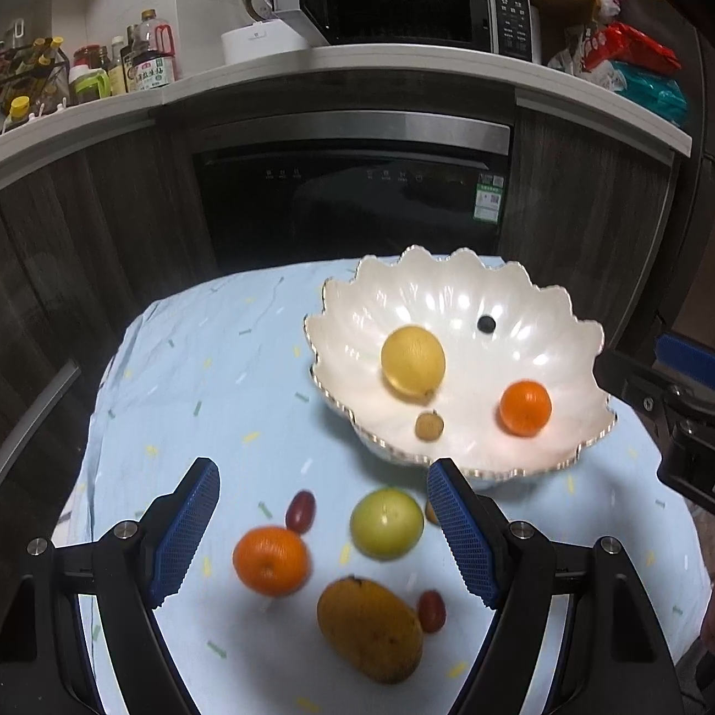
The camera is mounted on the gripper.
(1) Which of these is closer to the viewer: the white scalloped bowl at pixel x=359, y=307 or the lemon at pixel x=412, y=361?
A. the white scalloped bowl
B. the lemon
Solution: B
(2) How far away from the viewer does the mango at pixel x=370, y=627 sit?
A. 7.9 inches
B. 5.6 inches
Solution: B
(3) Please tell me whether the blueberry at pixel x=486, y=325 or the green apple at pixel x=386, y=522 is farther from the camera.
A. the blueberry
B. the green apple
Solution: A
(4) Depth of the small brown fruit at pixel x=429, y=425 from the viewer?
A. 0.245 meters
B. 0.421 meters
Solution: A
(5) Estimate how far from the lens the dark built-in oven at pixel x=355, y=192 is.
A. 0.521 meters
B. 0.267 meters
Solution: A
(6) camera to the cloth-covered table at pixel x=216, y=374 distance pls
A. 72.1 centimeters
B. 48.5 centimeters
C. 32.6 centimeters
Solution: C
